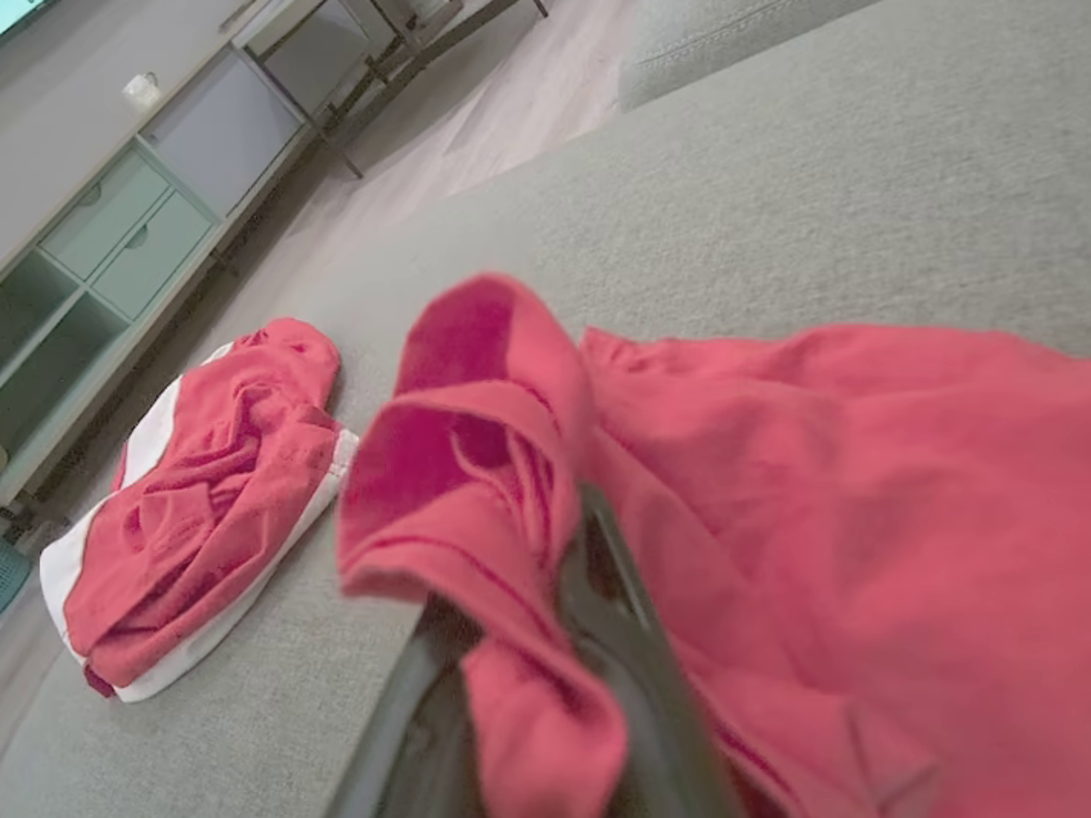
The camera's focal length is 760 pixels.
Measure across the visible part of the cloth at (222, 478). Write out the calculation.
Real size ~ 19.3 cm
Endpoints: (81, 662), (329, 340)
Size in the image = sqrt((329 - 81)**2 + (662 - 340)**2) = 406 px
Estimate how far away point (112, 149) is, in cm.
199.5
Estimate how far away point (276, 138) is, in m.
2.430
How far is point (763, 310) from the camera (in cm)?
22.5
